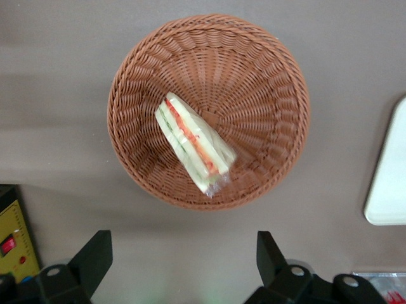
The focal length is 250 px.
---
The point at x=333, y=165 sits 450 mm from the camera.
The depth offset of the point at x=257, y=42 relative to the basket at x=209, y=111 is -75 mm.
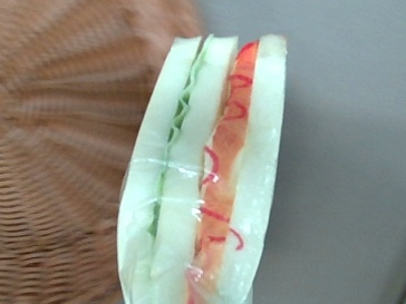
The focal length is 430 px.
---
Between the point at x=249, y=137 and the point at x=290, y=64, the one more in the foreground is the point at x=249, y=137.
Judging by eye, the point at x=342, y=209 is 292 mm from the camera.
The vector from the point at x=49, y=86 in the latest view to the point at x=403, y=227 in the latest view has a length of 251 mm.
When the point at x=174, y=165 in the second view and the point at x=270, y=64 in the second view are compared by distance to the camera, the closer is the point at x=174, y=165 in the second view.
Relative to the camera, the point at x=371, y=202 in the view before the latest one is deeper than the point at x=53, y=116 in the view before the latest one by 77 mm.
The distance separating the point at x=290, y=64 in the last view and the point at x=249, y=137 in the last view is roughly 140 mm.
